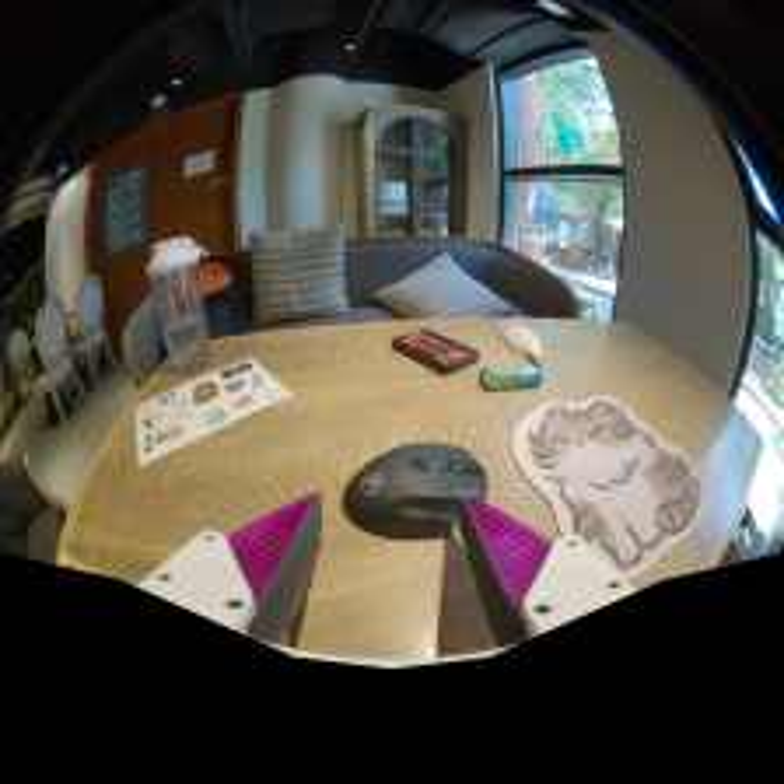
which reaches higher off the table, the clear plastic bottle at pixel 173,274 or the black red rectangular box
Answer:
The clear plastic bottle
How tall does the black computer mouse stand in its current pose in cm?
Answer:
3.9 cm
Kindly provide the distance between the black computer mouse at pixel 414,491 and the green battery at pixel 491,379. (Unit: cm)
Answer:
22.6 cm
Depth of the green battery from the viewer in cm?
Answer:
38.5 cm
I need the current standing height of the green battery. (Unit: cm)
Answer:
2.2 cm
